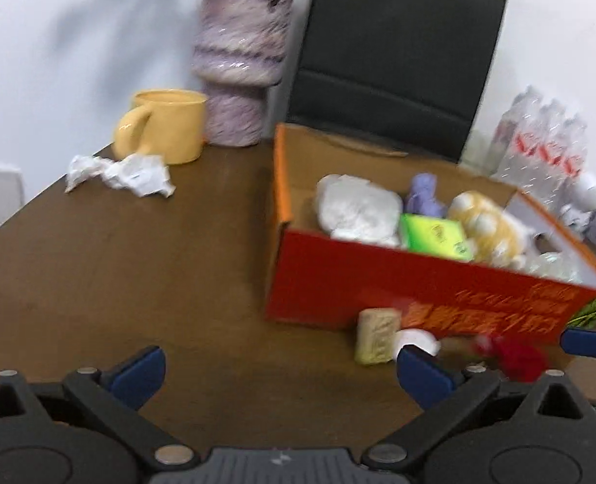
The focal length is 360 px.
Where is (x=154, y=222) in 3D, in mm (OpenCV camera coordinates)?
(-125, -18, 301)

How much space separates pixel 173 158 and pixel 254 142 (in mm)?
145

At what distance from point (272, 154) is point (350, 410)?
0.392 m

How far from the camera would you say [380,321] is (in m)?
0.209

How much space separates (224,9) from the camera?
387 mm

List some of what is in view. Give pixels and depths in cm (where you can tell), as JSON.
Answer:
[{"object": "purple vase", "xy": [239, 59], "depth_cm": 42.3}, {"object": "beige mahjong tile", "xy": [375, 336], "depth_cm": 20.9}, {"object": "yellow mug", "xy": [168, 125], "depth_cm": 38.1}, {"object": "white cap", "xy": [419, 339]}, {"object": "black paper bag", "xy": [400, 54], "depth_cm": 42.2}, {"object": "crumpled white paper", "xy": [123, 174], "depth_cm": 33.3}]

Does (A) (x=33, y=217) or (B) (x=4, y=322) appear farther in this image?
(A) (x=33, y=217)

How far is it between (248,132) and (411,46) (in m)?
0.257

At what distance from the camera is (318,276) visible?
205 mm

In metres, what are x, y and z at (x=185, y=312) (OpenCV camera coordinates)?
(-0.071, 0.044, 0.220)

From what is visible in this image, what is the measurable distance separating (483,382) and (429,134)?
1.481 feet

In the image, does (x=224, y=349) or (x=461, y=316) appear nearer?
(x=224, y=349)

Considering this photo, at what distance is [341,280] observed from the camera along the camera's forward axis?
0.207 meters

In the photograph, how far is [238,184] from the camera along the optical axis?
1.306ft

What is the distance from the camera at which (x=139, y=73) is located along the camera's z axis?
0.544m

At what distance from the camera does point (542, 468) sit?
1.75 inches

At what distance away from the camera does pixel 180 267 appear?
0.840 feet

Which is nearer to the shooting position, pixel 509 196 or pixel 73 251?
pixel 73 251
